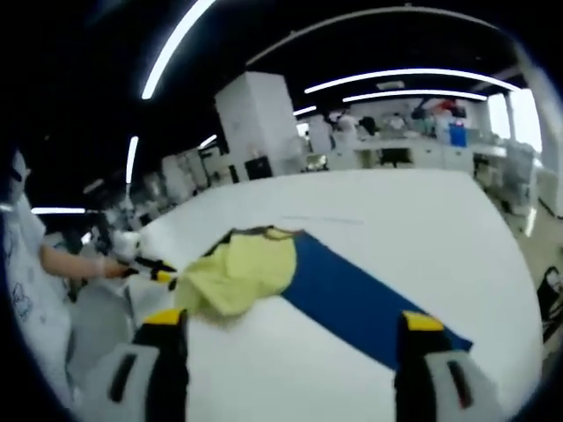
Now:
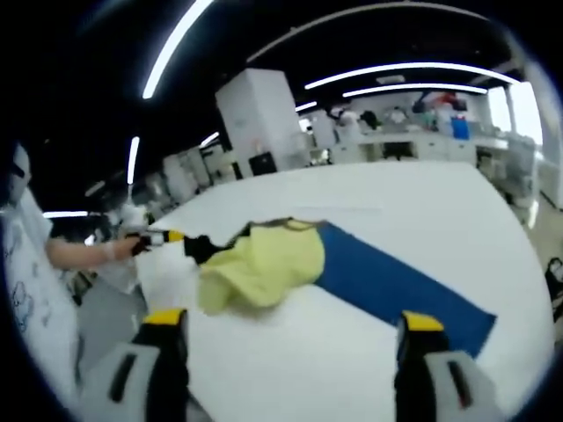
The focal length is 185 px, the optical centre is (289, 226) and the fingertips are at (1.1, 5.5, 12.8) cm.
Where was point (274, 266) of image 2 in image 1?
[244, 276]
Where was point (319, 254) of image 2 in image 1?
[291, 265]
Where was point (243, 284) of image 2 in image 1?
[211, 292]
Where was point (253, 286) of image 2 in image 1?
[222, 294]
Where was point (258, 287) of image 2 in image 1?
[226, 296]
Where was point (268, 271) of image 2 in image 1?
[239, 280]
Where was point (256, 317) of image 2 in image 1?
[223, 326]
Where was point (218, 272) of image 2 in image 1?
[190, 279]
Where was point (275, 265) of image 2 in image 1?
[246, 274]
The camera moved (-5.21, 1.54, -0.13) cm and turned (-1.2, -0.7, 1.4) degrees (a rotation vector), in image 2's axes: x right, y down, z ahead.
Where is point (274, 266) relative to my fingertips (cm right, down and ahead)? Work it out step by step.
In image 1: (244, 276)
Lens distortion: small
Without the rotation = (244, 276) rotated by (1.2, 0.7, -1.4) degrees = (248, 273)
Shift in x = 248 - 274 = -26 px
Pixels from centre = 248 - 289 = -41 px
Depth = (focal length · move right - pixels from centre · move ahead) / shift = (185 · (-5.21) - (-41) · (-0.13)) / (-26) = (-963.85 - 5.33) / (-26) = -969.18 / (-26) = 37.3 cm
Right of the camera ≈ -3.2 cm
Down from the camera ≈ 8.3 cm
From the fingertips = (right, down, depth) - fingertips = (-3.2, 8.3, 37.3) - (1.1, 5.5, 12.8) = (-4.3, 2.8, 24.5) cm
If I closed now, would that point be between the fingertips? no
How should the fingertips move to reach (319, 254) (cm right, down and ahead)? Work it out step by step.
In image 1: (291, 265)
Lens distortion: small
Without the rotation = (291, 265) rotated by (1.2, 0.7, -1.4) degrees = (294, 261)
Shift in x = 294 - 319 = -25 px
Pixels from centre = 294 - 289 = 5 px
Depth = (focal length · move right - pixels from centre · move ahead) / shift = (185 · (-5.21) - 5 · (-0.13)) / (-25) = (-963.85 - (-0.65)) / (-25) = -963.2 / (-25) = 38.5 cm
Right of the camera ≈ 6.4 cm
Down from the camera ≈ 6.0 cm
From the fingertips = (right, down, depth) - fingertips = (6.4, 6.0, 38.5) - (1.1, 5.5, 12.8) = (5.3, 0.5, 25.7) cm
If I closed now, would that point be between the fingertips? no
